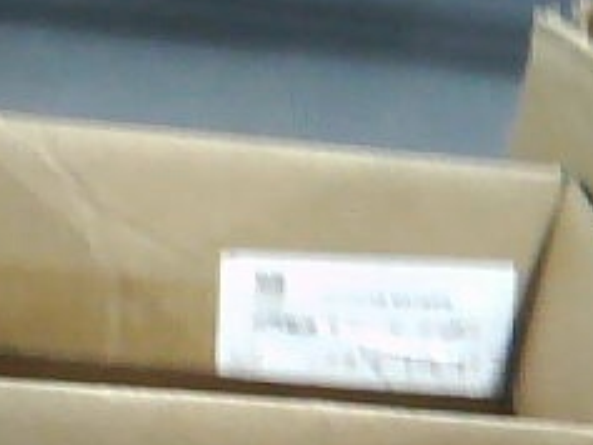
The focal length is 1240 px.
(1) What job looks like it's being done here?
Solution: It's hard to tell from this view, but it may involve packing or unpacking, since an open container is in front of the camera.
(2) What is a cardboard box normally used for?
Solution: It is normally used for storing, packing or shipping things.
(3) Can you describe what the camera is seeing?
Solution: This is a blurry close-up of a brown cardboard box with its upper edges and part of a flap in view. A white rectangular sticker with faint, unreadable print is on the cardboard. Behind it is a plain blue-grey surface with a darker band near the top.
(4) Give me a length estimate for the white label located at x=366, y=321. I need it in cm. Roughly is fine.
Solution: 10 centimetres
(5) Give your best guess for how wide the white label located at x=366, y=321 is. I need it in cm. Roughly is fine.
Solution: 5 centimetres
